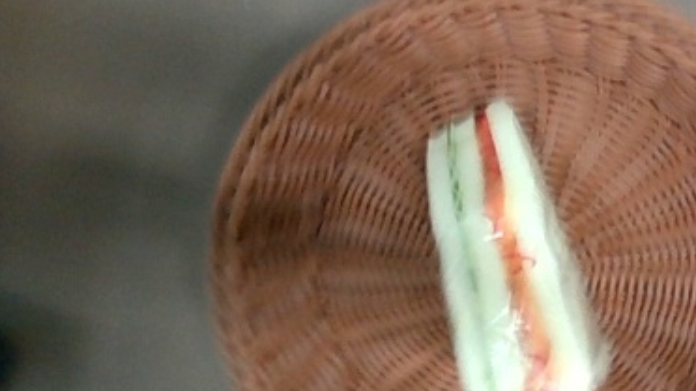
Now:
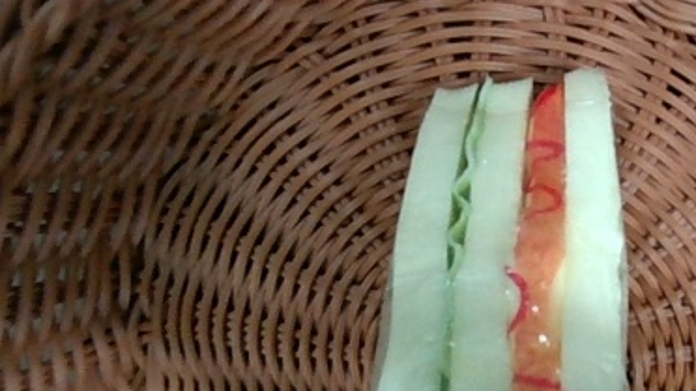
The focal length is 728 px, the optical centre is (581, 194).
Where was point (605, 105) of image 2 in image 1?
[509, 118]
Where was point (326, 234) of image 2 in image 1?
[402, 233]
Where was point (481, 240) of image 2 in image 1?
[469, 203]
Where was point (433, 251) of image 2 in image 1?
[448, 215]
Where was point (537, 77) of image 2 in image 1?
[478, 113]
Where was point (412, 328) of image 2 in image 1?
[450, 252]
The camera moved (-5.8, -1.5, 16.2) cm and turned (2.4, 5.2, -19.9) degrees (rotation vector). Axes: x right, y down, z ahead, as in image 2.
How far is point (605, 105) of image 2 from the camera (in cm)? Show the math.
In image 1: (509, 118)
Lens distortion: small
Without the rotation = (509, 118) rotated by (-2.4, -5.2, 19.9) degrees = (469, 116)
Disparity in x = 469 - 605 = -136 px
Pixels from centre = 469 - 581 = -112 px
Depth = (focal length * move right - pixels from centre * move ahead) / disparity = (728 * (-5.8) - (-112) * 16.2) / (-136) = (-4222.4 - (-1814.4)) / (-136) = -2408 / (-136) = 17.7 cm
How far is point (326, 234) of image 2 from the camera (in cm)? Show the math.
In image 1: (402, 233)
Lens distortion: small
Without the rotation = (402, 233) rotated by (-2.4, -5.2, 19.9) degrees = (323, 188)
Disparity in y = 188 - 234 = -46 px
Pixels from centre = 188 - 194 = -6 px
Depth = (focal length * move down - pixels from centre * move ahead) / disparity = (728 * (-1.5) - (-6) * 16.2) / (-46) = (-1092 - (-97.2)) / (-46) = -994.8 / (-46) = 21.6 cm
